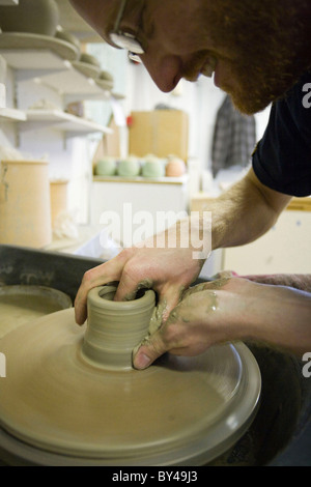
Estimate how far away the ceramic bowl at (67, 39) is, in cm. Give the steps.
Edges: (56, 32), (80, 46)
Actual size ~ 11.9 cm
Size in pixels = sqrt((80 - 56)**2 + (46 - 32)**2) = 28 px
Focal length ~ 360 px
Depth = focal length * actual size / size in pixels = 360 * 11.9 / 28 = 153.0 cm
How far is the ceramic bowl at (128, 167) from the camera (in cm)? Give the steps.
Edges: (116, 167), (140, 167)
Actual size ~ 20.8 cm
Size in pixels = 140 - 116 = 24 px
Depth = focal length * actual size / size in pixels = 360 * 20.8 / 24 = 312.0 cm
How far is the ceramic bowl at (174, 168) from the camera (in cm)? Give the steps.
Edges: (165, 167), (185, 167)
Actual size ~ 19.4 cm
Size in pixels = 185 - 165 = 20 px
Depth = focal length * actual size / size in pixels = 360 * 19.4 / 20 = 349.2 cm
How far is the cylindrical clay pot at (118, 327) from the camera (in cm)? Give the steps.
Edges: (114, 285), (114, 368)
Actual size ~ 14.1 cm
Size in pixels = 368 - 285 = 83 px
Depth = focal length * actual size / size in pixels = 360 * 14.1 / 83 = 61.2 cm
